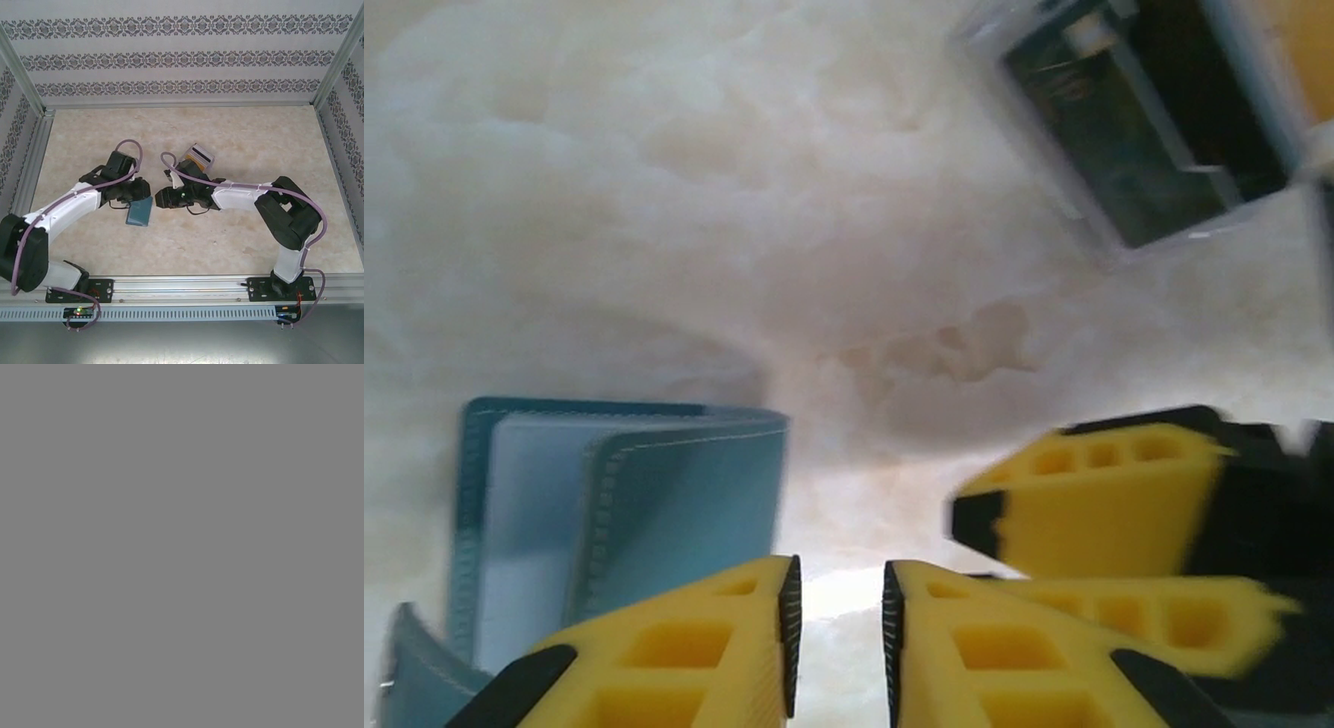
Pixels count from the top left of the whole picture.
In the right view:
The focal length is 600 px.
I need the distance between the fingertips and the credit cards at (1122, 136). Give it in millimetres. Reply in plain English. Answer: Looks like 172 mm.
